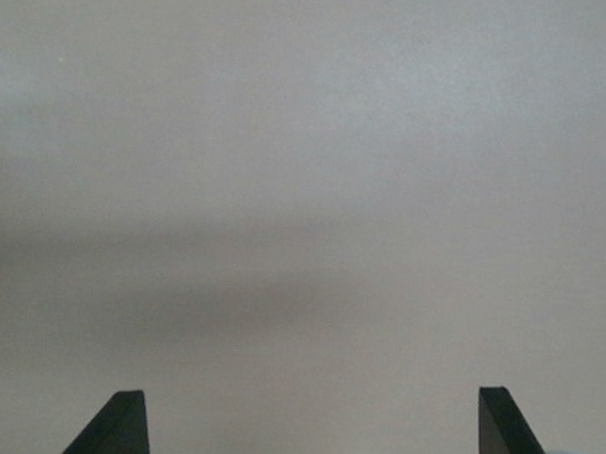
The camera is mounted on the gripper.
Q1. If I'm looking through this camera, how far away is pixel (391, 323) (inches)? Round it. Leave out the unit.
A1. 26

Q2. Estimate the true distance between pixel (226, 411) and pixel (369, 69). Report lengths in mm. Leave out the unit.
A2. 427

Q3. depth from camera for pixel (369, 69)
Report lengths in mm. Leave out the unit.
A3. 605

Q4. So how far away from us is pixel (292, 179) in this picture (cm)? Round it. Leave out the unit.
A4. 63

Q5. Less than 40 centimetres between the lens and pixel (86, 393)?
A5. No

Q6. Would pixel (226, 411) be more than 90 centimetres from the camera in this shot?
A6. No

